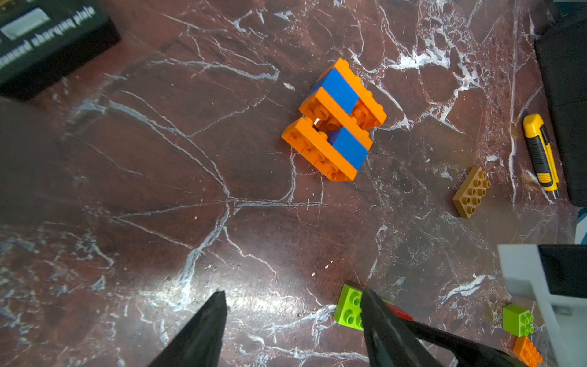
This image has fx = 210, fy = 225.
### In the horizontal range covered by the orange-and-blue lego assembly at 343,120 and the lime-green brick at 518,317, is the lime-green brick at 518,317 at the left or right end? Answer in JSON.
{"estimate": "right"}

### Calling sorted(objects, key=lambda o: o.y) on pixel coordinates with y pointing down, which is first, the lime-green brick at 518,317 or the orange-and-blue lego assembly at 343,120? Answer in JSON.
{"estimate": "the orange-and-blue lego assembly"}

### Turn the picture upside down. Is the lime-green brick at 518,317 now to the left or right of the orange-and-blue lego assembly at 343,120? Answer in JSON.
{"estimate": "left"}

